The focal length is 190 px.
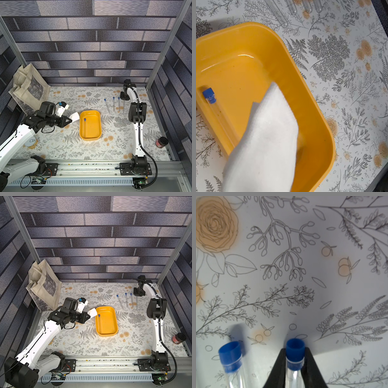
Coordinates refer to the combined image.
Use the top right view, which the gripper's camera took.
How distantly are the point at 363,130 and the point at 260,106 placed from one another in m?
0.414

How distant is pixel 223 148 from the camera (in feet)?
0.684

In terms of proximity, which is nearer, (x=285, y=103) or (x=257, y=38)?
(x=285, y=103)

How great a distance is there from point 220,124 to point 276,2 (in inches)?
11.12

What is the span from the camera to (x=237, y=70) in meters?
0.316

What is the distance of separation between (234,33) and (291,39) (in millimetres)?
169

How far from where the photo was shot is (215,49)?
272 mm

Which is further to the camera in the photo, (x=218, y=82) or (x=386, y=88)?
(x=386, y=88)

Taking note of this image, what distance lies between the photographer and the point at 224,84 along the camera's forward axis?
0.965 feet

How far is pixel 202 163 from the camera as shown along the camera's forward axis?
242mm

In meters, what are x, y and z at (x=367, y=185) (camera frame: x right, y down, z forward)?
(0.164, 0.190, 0.425)

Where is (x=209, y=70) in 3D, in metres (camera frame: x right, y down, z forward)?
(-0.131, -0.038, 0.287)

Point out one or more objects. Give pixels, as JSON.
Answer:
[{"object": "folded white cloth", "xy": [262, 158]}]

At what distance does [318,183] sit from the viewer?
0.880 ft

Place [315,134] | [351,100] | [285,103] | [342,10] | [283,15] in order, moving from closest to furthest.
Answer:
1. [285,103]
2. [315,134]
3. [283,15]
4. [351,100]
5. [342,10]

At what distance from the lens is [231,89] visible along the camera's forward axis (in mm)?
299

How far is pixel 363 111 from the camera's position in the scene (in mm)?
495

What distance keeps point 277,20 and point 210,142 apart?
271mm
